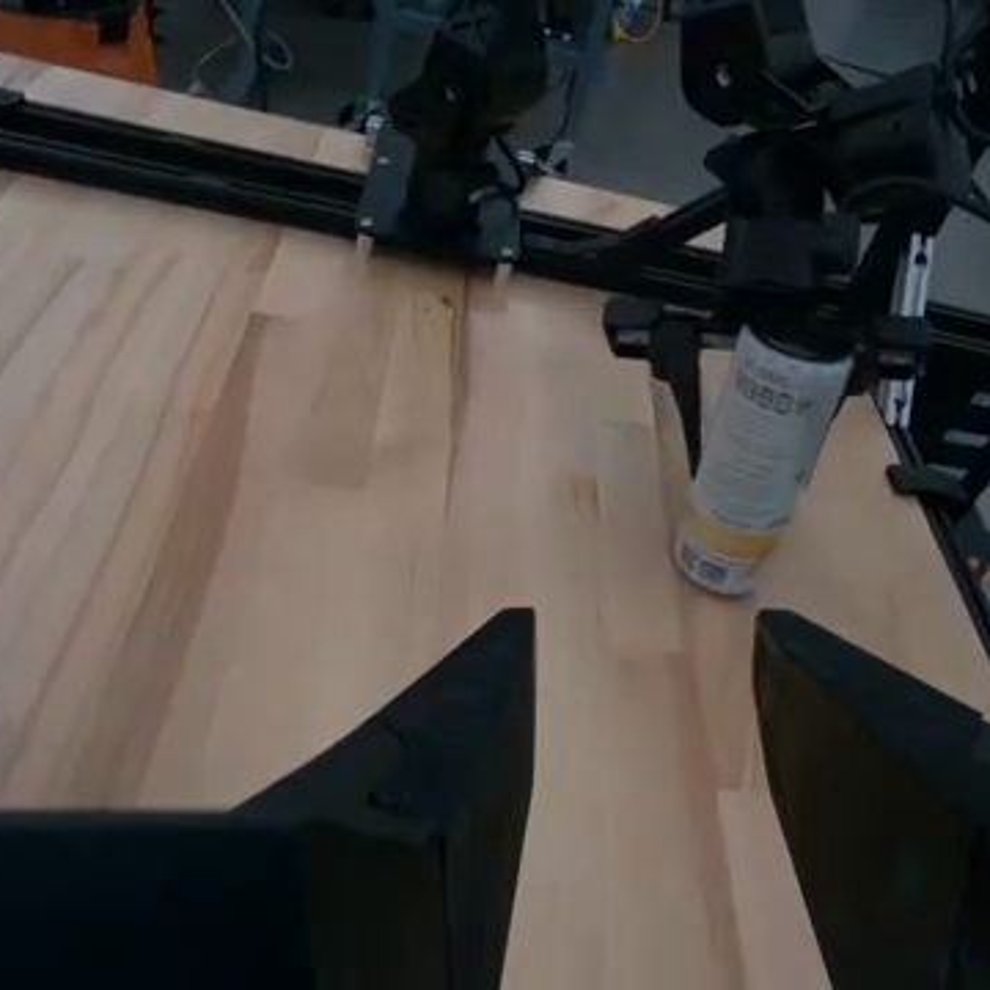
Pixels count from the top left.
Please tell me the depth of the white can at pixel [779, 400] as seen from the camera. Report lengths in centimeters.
The camera is separated from the white can at pixel [779, 400] by 45.4 cm.
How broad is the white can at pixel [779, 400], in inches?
Edge to edge, the white can at pixel [779, 400] spans 2.3 in.
